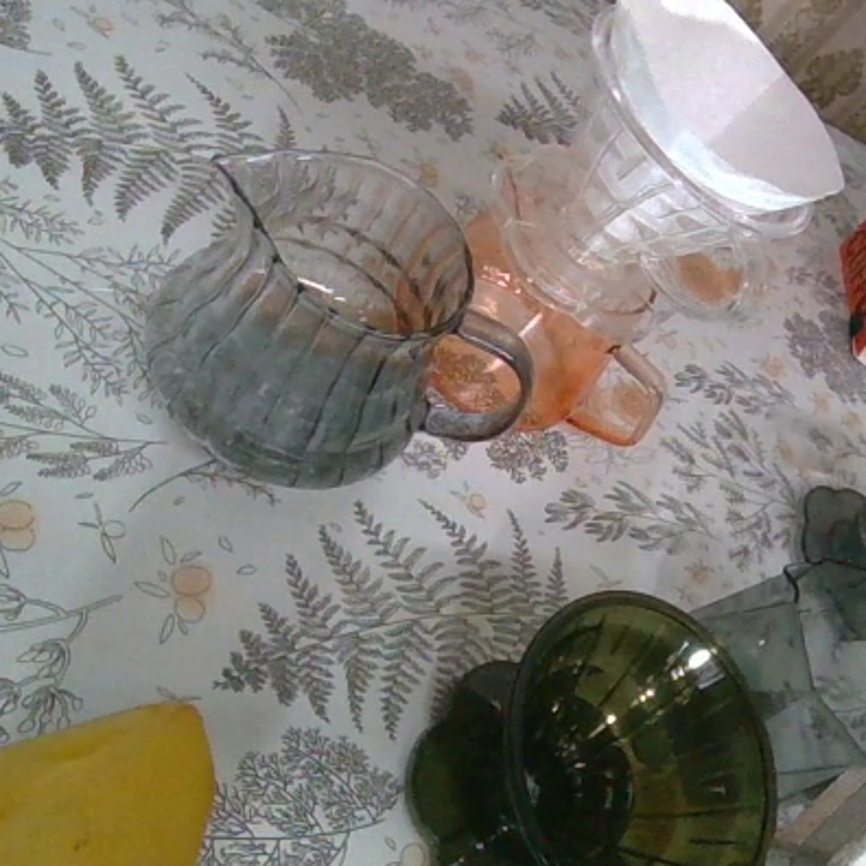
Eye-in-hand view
Measure the gap from the fingertips to the grey cup seen at [840, 665]. No need to be exact. Tell me briefly.
About 25 cm straight-line.
Along the tool's up/down axis, how far is the dark green dripper seen at [644, 788] from the gripper's pointing line? No need to be exact. Answer in a sentence.
You need 18 cm down.
How far across, left or right, is the dark green dripper seen at [644, 788] from the jaws? No need to be exact. Answer in a sentence.
It comes to 3 cm right.
Looking at the gripper, is the white paper coffee filter seen at [720, 84] off to its left or its right? Answer in a sentence.
The answer is right.
Vertical misalignment, gripper frame, to the white paper coffee filter seen at [720, 84]: how much and which way? No need to be exact. Tell me briefly.
Just 5 cm up.
Along the line the hand is pointing, how far ahead of the fingertips does the dark green dripper seen at [644, 788] lie? No need to be exact. Tell me briefly.
About 15 cm along the axis.
